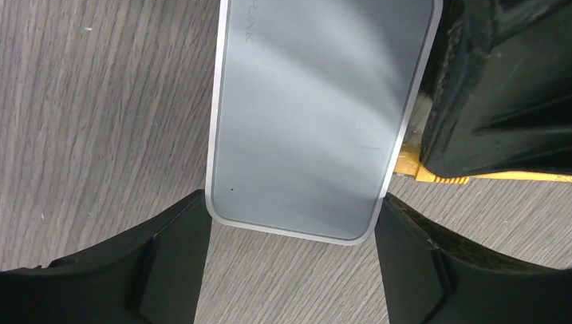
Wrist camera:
> quick check: the surface at 145,163 or the grey switch @ 321,105 closer to cam?
the grey switch @ 321,105
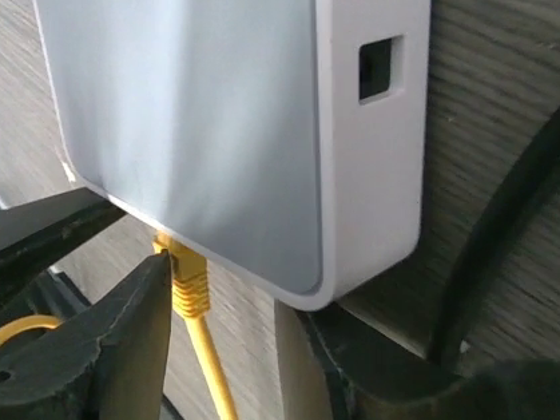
> quick check: the surface at 357,166 or the yellow plug @ 190,278 closer to cam?
the surface at 357,166
